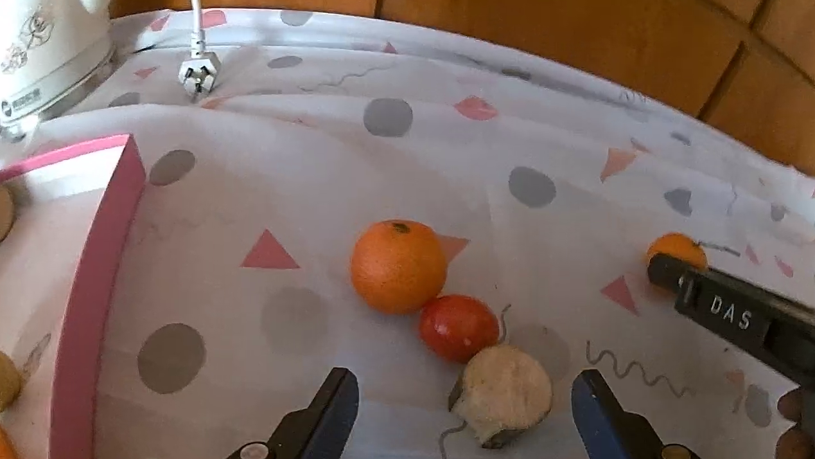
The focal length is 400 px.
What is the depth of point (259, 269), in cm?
15.4
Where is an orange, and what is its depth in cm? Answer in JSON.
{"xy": [397, 267], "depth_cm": 14.2}
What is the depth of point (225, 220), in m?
0.163
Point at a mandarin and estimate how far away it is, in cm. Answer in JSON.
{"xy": [677, 249], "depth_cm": 21.2}
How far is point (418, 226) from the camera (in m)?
0.155
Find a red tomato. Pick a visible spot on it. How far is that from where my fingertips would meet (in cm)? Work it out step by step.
Where the fingertips would meet: at (462, 370), depth ≈ 13.1 cm
Red tomato: at (458, 328), depth ≈ 14.3 cm
Ahead = object depth − fingertip depth = 14.3 − 13.1 = 1.2 cm
Right of the fingertips ≈ -0.2 cm
Down from the fingertips ≈ -1.3 cm
Straight-line distance = √(ahead² + right² + down²) = √(1.2² + (-0.2)² + (-1.3)²) = 1.8 cm
